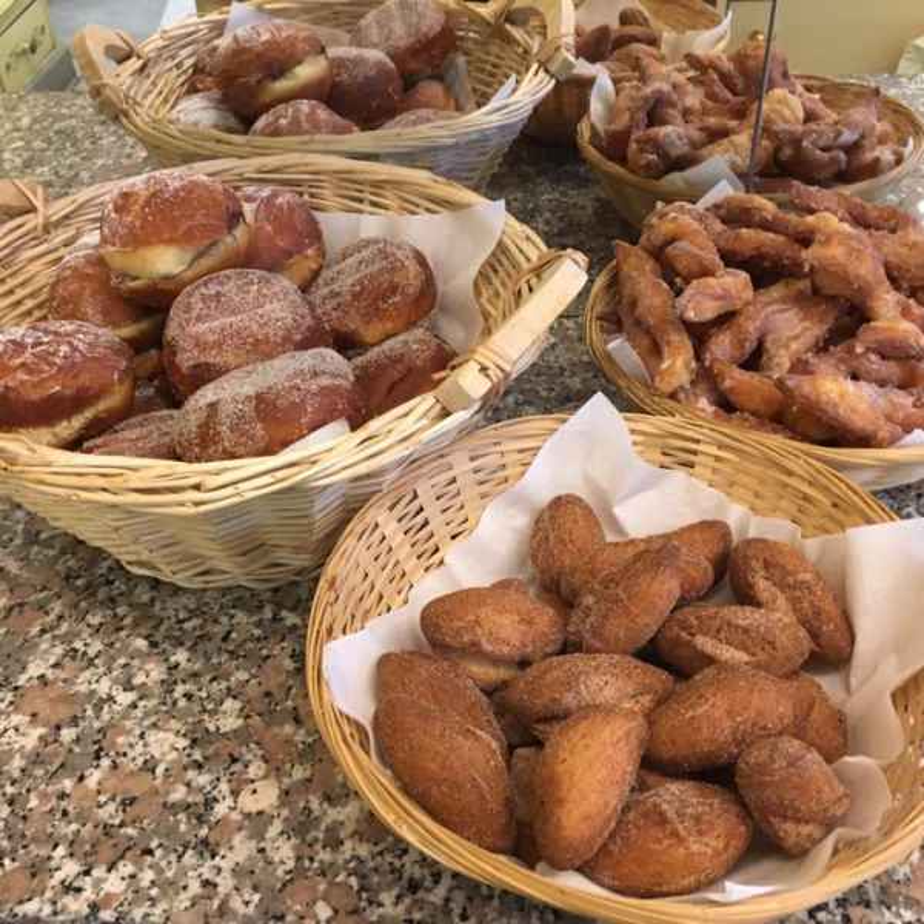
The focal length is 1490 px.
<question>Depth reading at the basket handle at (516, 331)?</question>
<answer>Close to 70.7 centimeters.</answer>
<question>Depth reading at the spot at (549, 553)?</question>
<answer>Close to 74.5 centimeters.</answer>
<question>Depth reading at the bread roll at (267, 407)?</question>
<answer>Close to 73.2 centimeters.</answer>
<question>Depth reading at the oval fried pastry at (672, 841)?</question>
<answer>Close to 61.3 centimeters.</answer>
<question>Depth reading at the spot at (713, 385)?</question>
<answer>Close to 84.2 centimeters.</answer>
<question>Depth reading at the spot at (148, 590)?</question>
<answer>Close to 80.7 centimeters.</answer>
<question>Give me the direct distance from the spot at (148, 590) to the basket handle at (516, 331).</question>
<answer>Estimated: 25.7 centimeters.</answer>
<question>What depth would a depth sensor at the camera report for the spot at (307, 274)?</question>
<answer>88.1 centimeters from the camera.</answer>
